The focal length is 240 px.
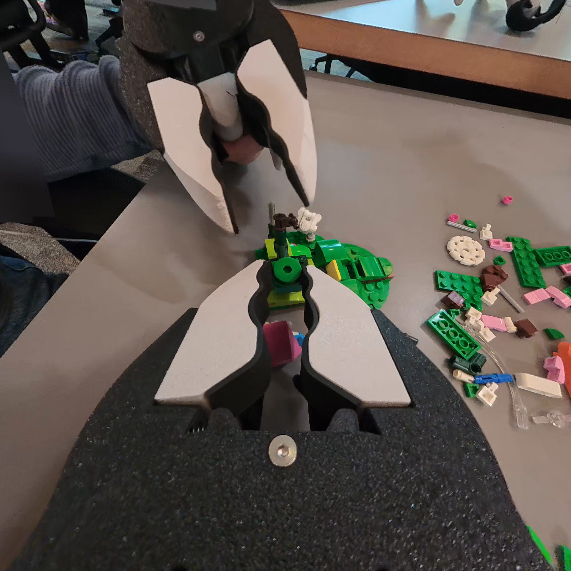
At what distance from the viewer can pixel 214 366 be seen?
0.233 ft

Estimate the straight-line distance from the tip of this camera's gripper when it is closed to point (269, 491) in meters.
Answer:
0.110

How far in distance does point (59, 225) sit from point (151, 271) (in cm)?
13.9

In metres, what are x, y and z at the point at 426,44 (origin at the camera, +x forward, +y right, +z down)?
(0.283, 0.167, -0.285)

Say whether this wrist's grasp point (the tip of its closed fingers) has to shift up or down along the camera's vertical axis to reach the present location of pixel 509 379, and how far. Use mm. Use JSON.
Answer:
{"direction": "down", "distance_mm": 68}

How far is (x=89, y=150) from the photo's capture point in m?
0.215

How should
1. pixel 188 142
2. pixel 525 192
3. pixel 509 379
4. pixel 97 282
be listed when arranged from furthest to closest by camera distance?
pixel 525 192
pixel 97 282
pixel 509 379
pixel 188 142

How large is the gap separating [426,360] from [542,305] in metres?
0.181

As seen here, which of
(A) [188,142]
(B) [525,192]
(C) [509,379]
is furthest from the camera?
(B) [525,192]

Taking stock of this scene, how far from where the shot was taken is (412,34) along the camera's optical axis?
0.920 ft

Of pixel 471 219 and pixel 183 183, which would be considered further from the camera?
pixel 471 219

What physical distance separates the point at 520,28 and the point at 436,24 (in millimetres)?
102

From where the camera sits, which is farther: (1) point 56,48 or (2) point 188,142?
(1) point 56,48

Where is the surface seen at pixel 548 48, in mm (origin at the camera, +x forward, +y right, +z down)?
(279, 307, -277)

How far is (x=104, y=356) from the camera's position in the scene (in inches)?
5.86

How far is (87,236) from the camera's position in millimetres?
235

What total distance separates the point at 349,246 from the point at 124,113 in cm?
21.8

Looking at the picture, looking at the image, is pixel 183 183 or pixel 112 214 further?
pixel 112 214

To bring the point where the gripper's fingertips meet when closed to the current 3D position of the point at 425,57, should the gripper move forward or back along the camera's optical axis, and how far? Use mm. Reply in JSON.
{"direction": "forward", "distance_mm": 150}

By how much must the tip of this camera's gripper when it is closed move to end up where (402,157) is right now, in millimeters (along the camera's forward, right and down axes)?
(110, 123, -125)

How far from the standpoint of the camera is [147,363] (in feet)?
0.235

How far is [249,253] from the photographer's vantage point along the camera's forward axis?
18.9cm

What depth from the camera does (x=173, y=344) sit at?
3.05 inches

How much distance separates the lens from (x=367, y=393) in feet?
0.210

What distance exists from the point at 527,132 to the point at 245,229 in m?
0.356

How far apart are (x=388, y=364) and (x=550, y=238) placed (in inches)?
9.86

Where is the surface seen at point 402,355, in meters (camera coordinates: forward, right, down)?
(0.075, 0.037, 0.022)
